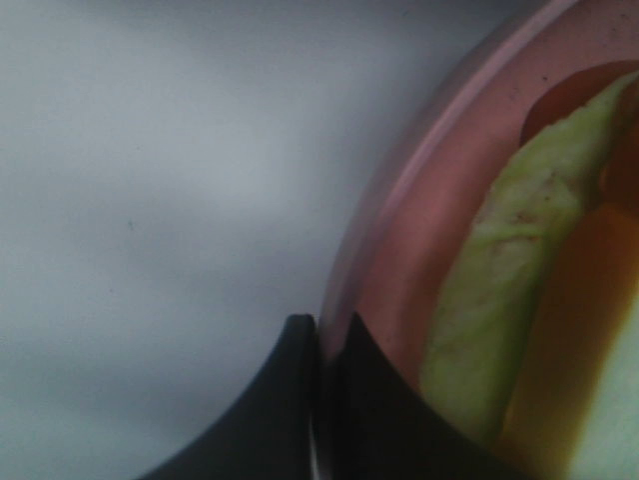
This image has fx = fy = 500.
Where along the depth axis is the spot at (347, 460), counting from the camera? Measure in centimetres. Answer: 8.0 cm
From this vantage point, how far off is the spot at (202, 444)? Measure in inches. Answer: 2.7 in
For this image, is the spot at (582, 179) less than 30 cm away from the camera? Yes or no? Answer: yes
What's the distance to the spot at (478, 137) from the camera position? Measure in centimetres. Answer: 11.4 cm
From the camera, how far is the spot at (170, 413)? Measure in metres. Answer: 0.225 m
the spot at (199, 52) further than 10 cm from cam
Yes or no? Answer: yes
